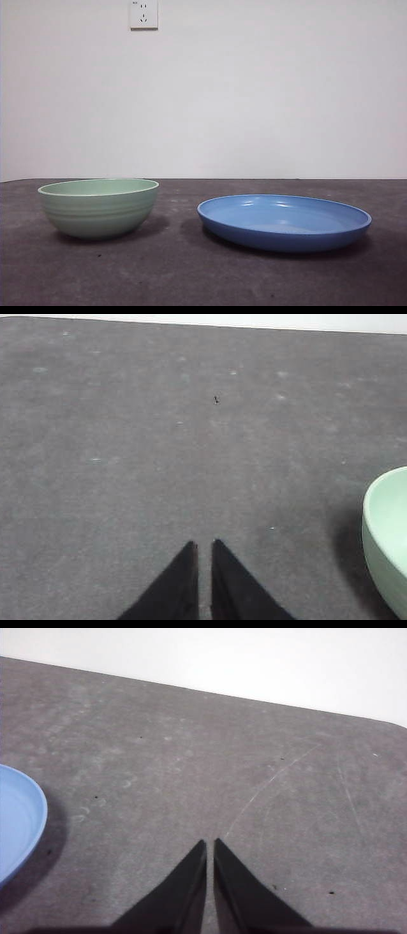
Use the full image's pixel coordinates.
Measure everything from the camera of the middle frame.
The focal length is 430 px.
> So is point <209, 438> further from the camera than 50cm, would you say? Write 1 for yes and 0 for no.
0
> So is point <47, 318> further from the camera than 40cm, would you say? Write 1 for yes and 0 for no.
1
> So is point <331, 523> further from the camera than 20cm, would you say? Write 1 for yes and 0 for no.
1
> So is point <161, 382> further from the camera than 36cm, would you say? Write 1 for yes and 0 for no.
1
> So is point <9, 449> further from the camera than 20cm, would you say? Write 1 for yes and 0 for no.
1
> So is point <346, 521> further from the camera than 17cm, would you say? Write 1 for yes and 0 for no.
1
